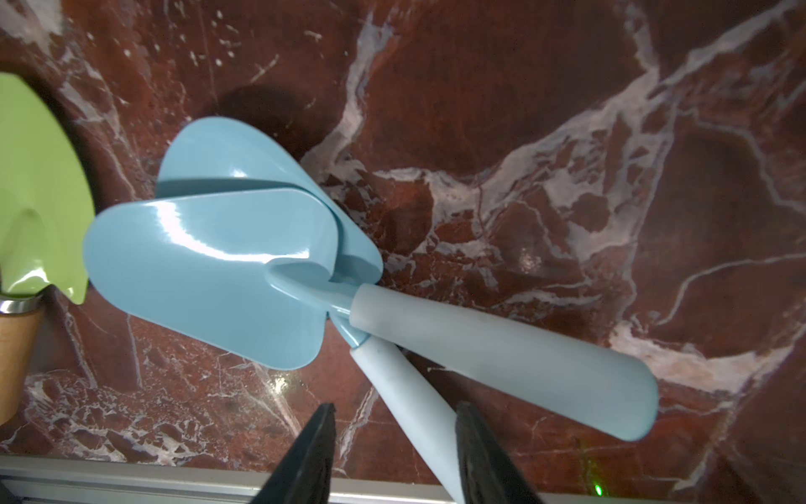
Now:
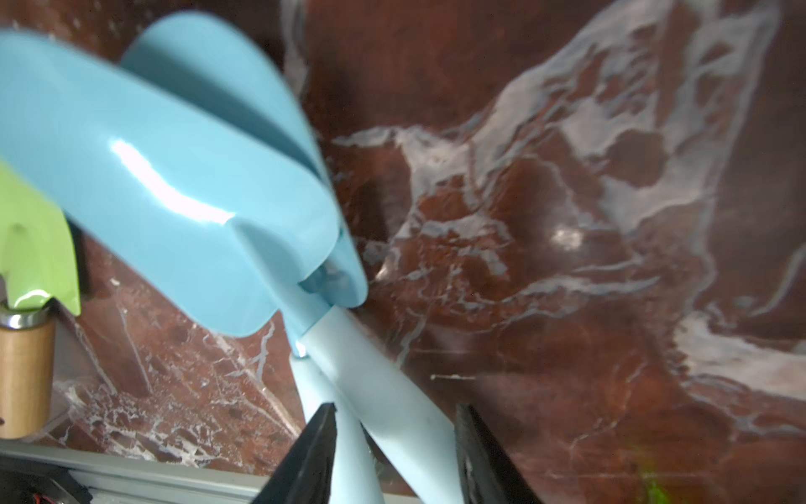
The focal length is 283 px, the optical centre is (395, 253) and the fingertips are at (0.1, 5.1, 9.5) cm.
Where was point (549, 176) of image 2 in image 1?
[533, 218]
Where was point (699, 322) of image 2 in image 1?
[625, 328]
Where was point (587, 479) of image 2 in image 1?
[543, 455]
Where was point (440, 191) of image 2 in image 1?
[453, 220]
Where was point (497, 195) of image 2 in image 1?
[495, 228]
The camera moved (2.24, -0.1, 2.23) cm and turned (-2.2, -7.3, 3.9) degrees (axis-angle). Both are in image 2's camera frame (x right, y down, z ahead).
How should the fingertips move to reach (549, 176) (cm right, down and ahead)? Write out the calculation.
Same point in image 1: (533, 218)
Lens distortion: small
With the camera's turn undone = (533, 218) rotated by (2.2, 7.3, -3.9) degrees = (579, 192)
Parallax in x = 579 - 549 = 30 px
Pixels from centre = 579 - 395 = 184 px
Depth = (focal length * move right - pixels from centre * move ahead) / parallax = (283 * 2.24 - 184 * 2.23) / 30 = (633.92 - 410.32) / 30 = 223.6 / 30 = 7.5 cm
Right of the camera = (x - centre x) * depth / focal length = (549 - 395) * 7.5 / 283 = 4.1 cm
Down from the camera = (y - centre y) * depth / focal length = (176 - 253) * 7.5 / 283 = -2.0 cm
From the fingertips = (right, down, depth) - fingertips = (4.1, -2.0, 7.5) - (0.1, 5.1, 9.5) = (4.0, -7.1, -2.0) cm
Between the fingers? no
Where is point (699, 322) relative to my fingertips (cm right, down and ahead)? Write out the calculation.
Same point in image 1: (625, 328)
Lens distortion: small, but non-square pixels can throw off triangulation
Depth by eye ≈ 8.2 cm
Right of the camera = (x - centre x) * depth / focal length = (699 - 395) * 8.2 / 283 = 8.8 cm
Down from the camera = (y - centre y) * depth / focal length = (322 - 253) * 8.2 / 283 = 2.0 cm
From the fingertips = (right, down, depth) - fingertips = (8.8, 2.0, 8.2) - (0.1, 5.1, 9.5) = (8.7, -3.1, -1.3) cm
Between the fingers? no
